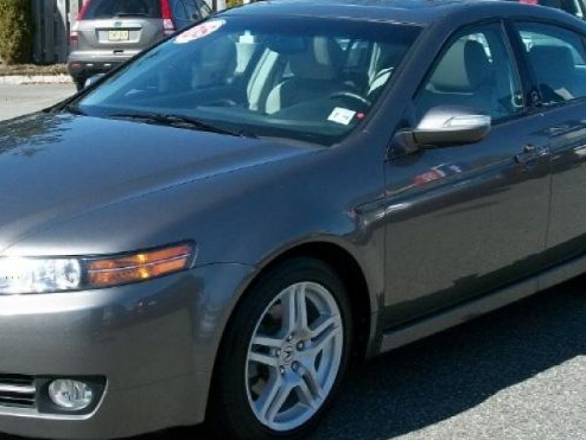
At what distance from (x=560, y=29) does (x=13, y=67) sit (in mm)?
19200

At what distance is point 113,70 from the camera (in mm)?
5716

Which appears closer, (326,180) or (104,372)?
(104,372)

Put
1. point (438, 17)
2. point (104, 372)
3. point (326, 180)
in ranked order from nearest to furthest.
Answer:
1. point (104, 372)
2. point (326, 180)
3. point (438, 17)

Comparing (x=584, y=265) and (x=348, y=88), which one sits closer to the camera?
(x=348, y=88)

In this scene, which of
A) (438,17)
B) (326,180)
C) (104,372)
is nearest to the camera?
(104,372)

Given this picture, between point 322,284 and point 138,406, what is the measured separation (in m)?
0.88

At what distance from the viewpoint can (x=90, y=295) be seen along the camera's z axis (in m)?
3.45

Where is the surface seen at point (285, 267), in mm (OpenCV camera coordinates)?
(-28, 168, 3923)

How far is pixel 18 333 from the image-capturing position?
3.43m

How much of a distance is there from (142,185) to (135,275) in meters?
0.46

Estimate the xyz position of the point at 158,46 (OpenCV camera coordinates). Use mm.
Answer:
(-684, -881, 5601)

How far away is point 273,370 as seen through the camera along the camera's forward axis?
401 centimetres

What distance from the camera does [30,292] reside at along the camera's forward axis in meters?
3.46

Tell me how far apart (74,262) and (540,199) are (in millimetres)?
2519

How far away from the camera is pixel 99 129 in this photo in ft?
15.1

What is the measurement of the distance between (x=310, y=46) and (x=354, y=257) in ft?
3.99

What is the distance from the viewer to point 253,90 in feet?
15.9

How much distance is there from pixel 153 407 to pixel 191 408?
145 mm

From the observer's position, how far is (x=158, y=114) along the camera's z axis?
4805 mm

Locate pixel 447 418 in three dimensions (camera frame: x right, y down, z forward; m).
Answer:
(0.62, 0.79, 4.47)

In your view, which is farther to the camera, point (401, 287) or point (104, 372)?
point (401, 287)

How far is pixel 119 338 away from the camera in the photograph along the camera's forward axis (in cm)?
347
